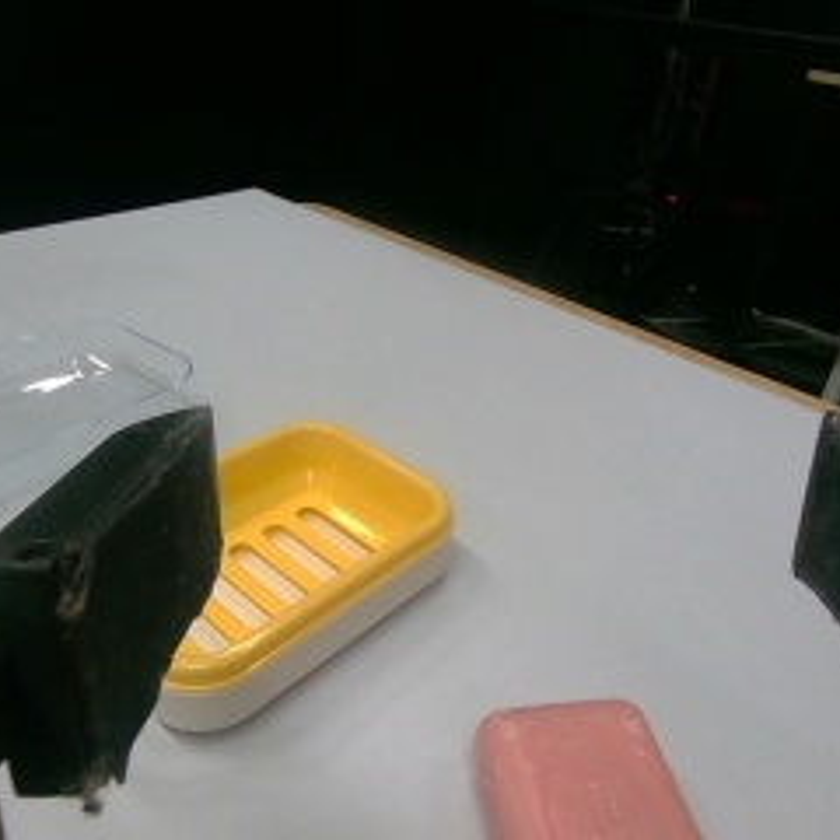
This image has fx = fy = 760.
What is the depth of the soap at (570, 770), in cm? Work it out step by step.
Actual span ≈ 5.4 cm
Edge pixels: (477, 770), (670, 770)
Apparent span = 670 − 477 = 193 px
Distance from the camera = focal length × actual span ÷ apparent span = 760 × 5.4 ÷ 193 = 21.3 cm
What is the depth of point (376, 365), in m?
0.465
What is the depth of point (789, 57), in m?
1.183
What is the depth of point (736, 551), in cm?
34.6
